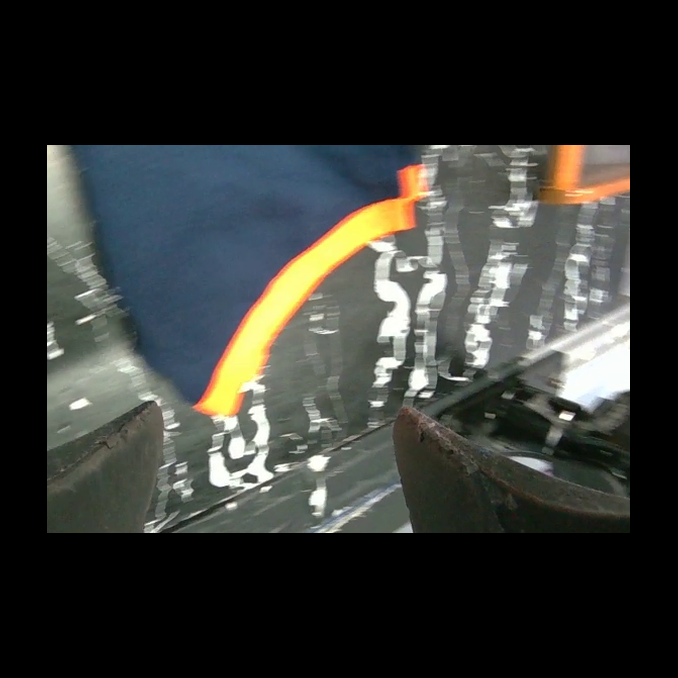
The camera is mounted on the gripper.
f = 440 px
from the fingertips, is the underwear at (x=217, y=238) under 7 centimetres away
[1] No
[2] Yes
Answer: 1
